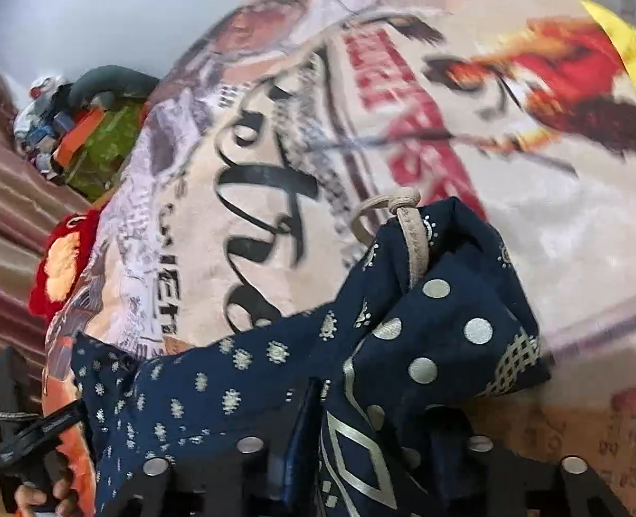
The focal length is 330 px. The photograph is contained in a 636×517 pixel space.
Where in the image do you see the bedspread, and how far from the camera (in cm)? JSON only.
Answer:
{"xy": [518, 151], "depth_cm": 12.4}

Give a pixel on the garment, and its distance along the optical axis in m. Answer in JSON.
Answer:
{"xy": [412, 332], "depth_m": 0.087}

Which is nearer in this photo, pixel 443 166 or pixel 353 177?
pixel 443 166

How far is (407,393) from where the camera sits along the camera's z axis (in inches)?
3.36

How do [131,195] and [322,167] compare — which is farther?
[131,195]

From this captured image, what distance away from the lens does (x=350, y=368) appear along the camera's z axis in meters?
0.09

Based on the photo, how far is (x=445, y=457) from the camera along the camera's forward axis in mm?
68

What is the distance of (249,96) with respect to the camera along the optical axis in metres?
0.27

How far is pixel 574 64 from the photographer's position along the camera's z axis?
14.6 cm

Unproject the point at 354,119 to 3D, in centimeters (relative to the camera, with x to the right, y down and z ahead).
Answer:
(1.8, -7.9, 17.2)

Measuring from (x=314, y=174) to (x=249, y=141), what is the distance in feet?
0.21

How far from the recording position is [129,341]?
0.33 m

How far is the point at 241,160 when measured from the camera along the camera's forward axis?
214 millimetres

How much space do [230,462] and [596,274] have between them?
0.14 metres

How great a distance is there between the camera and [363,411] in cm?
8.9

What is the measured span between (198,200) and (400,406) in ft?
0.71

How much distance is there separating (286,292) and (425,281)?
0.10 meters

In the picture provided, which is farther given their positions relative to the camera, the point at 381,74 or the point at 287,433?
the point at 381,74

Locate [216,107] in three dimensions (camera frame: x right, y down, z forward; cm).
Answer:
(-15.4, -22.2, 42.6)
